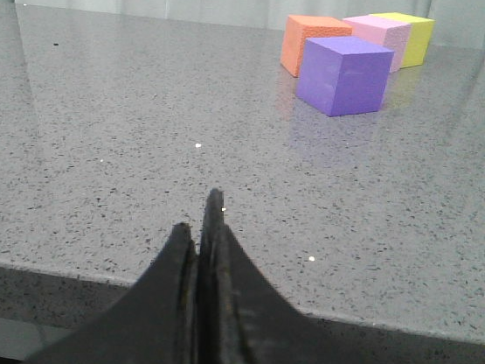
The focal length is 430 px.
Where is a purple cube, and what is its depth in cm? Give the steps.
Position in the image: (343, 68)
Endpoints: (301, 66), (384, 86)
Size in pixels = sqrt((384 - 301)**2 + (86 - 66)**2) = 85 px
Real size ~ 8.1 cm
Distance from the camera = focal length * real size / size in pixels = 430 * 8.1 / 85 = 41.0 cm
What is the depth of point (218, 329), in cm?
7.8
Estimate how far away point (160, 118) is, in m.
0.38
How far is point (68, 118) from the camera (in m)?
0.36
